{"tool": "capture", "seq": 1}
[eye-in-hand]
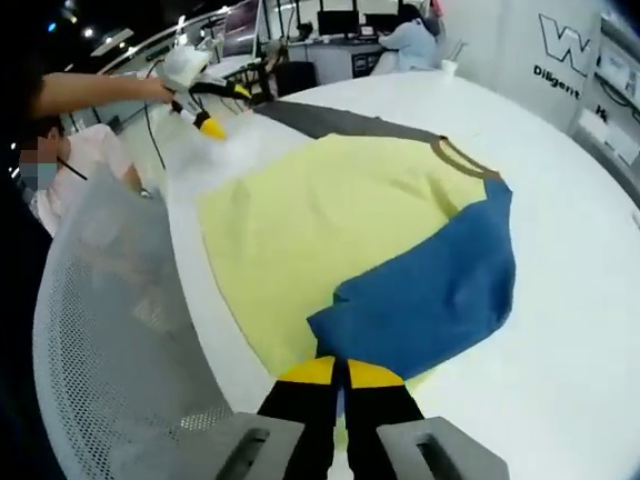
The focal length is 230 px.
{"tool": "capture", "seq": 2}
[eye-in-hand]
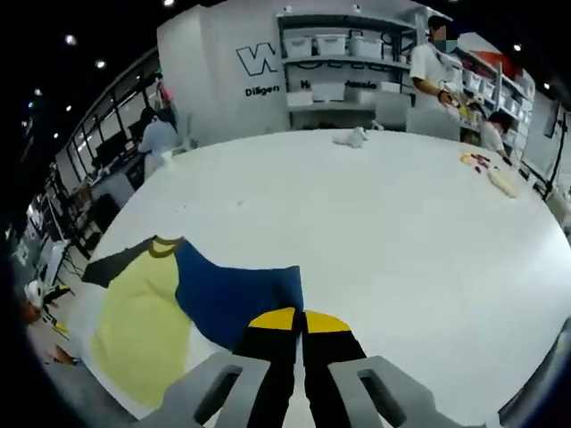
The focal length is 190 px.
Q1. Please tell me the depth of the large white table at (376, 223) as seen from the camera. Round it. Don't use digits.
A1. sixteen inches

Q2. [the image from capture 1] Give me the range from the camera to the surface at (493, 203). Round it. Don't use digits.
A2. ten inches

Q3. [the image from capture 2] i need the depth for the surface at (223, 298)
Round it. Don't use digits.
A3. eleven inches

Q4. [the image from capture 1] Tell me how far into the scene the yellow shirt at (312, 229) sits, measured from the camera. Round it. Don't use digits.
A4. eleven inches

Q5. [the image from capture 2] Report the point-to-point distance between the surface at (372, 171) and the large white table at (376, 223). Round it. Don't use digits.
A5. nine inches

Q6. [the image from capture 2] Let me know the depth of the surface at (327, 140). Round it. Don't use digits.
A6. thirty inches

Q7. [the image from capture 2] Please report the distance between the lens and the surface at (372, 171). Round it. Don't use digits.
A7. twenty-two inches

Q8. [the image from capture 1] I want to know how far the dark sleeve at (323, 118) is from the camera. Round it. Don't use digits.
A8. eighteen inches

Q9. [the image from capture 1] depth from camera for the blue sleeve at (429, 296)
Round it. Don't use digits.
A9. eight inches

